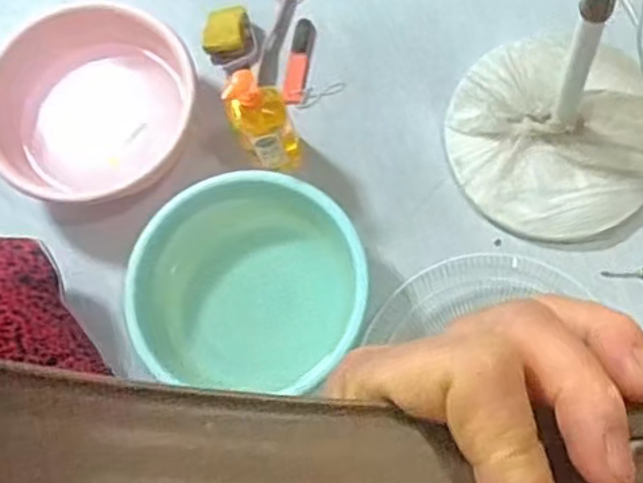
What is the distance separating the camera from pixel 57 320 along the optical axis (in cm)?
126.0

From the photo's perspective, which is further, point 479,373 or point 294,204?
point 294,204

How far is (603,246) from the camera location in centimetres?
127.8

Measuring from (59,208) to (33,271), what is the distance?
22.4cm

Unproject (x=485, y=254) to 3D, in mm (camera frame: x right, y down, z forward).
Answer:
(287, 23, 1281)

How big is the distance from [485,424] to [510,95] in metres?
1.269

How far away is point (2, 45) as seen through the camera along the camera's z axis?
160.3 cm

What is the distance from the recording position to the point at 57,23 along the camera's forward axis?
163.4cm

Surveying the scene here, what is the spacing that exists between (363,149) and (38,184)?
575 millimetres

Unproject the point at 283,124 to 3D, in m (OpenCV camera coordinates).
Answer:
(-0.059, -0.196, 1.316)

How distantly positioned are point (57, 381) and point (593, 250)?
124.1 cm

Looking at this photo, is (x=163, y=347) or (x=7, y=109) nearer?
(x=163, y=347)

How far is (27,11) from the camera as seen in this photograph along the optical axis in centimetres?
163.3

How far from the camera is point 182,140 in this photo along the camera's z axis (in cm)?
143.1

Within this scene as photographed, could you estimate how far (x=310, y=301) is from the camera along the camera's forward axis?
134.7 centimetres

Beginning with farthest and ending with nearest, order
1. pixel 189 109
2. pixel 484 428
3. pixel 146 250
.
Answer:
1. pixel 189 109
2. pixel 146 250
3. pixel 484 428

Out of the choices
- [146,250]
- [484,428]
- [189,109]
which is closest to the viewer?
[484,428]

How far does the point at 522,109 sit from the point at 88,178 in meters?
0.780

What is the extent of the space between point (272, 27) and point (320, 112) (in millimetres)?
193

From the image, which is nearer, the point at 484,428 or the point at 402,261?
the point at 484,428

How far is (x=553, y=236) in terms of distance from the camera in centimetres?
130.5

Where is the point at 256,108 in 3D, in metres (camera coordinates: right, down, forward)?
(-0.097, -0.208, 1.233)

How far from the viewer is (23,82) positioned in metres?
1.574
